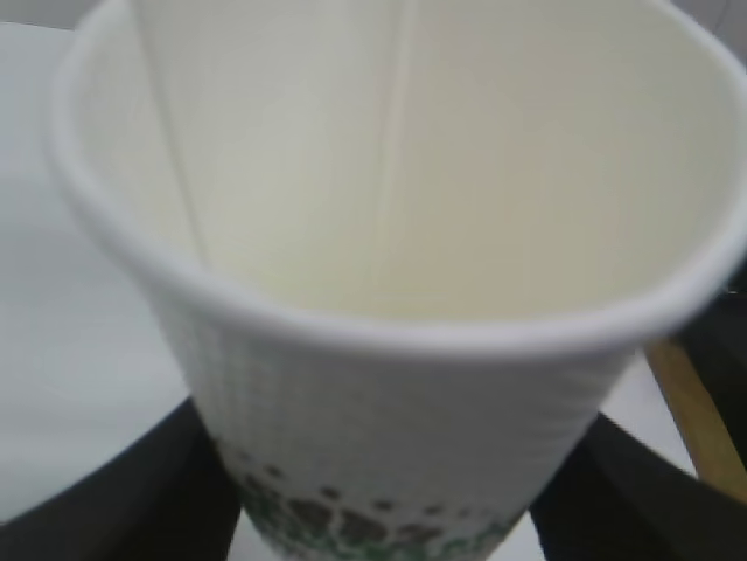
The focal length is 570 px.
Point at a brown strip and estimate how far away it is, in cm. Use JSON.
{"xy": [689, 409], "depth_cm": 27.3}
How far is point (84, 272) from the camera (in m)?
0.290
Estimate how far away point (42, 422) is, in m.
0.224
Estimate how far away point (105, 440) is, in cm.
22.2
